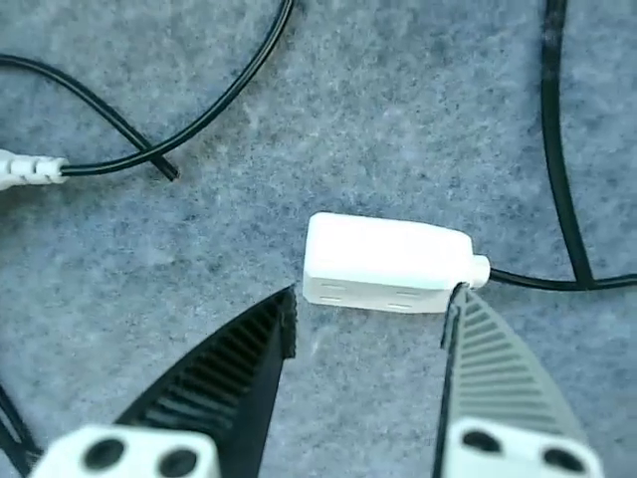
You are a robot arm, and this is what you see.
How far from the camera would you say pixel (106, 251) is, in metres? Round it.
0.16 metres.
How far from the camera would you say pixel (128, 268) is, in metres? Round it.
0.16 metres.
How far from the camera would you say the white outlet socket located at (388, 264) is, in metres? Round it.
0.13 metres.
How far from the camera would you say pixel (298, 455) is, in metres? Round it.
0.19 metres.
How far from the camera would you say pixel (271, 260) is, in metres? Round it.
0.16 metres.
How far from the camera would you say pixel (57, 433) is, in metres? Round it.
0.19 metres.
